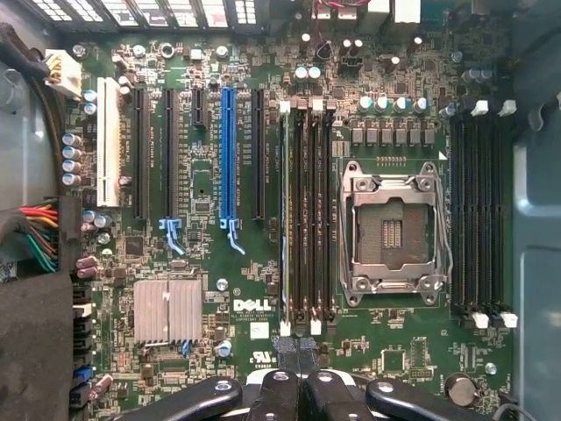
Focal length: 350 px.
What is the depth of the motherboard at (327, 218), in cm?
24.8
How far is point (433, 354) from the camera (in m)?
0.250
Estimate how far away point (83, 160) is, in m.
0.240
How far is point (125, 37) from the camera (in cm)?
24.3
